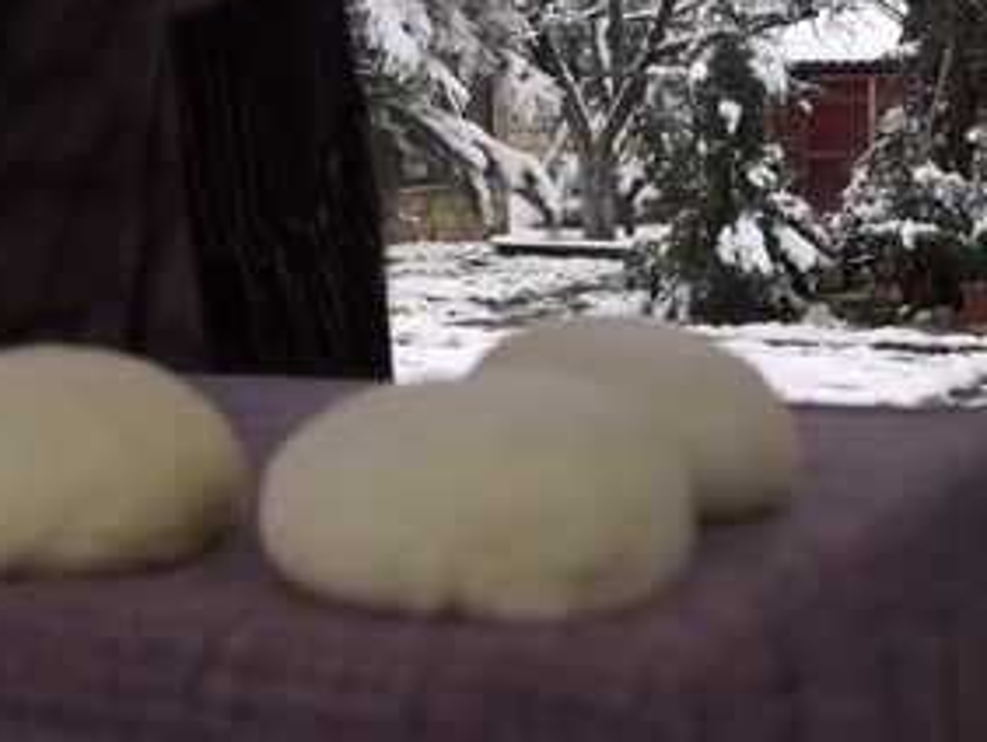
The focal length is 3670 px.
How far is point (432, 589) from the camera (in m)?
1.440
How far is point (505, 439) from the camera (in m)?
1.453
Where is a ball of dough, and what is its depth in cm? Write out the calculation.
Location: (477, 502)
Edge pixels: (260, 498), (691, 505)
Size in pixels = sqrt((691 - 260)**2 + (505 - 498)**2) = 431 px
Physical size ~ 17.0 cm
Depth = focal length * physical size / size in pixels = 3670 * 17.0 / 431 = 144.8 cm
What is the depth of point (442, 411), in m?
1.463
